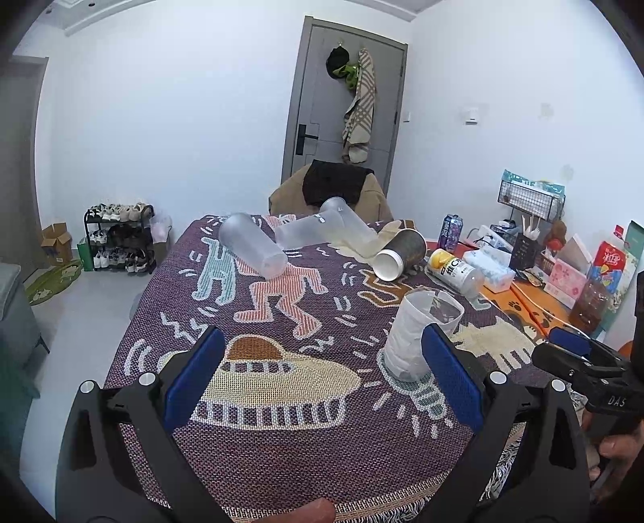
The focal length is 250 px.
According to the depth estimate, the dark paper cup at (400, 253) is 0.5 m from the camera.
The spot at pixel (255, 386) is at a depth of 0.2 m.
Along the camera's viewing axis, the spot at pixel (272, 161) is 1.7 m out.
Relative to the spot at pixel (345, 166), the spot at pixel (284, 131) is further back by 0.5 m.
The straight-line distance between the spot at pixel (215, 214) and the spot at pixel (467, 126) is 1.8 m.
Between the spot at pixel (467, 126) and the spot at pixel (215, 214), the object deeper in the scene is the spot at pixel (215, 214).
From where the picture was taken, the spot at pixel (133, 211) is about 1.4 m away.
